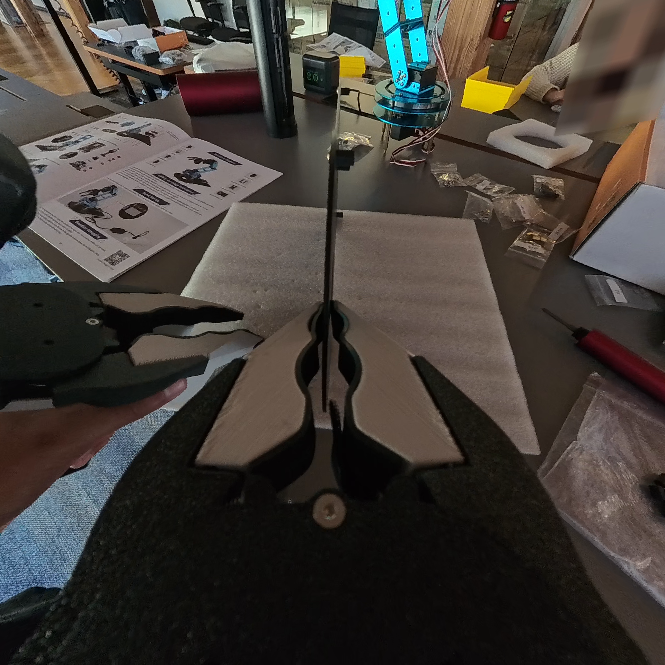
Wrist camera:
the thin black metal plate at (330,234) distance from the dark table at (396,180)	36 centimetres
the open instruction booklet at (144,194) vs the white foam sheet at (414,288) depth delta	10 centimetres
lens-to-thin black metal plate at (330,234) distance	12 centimetres
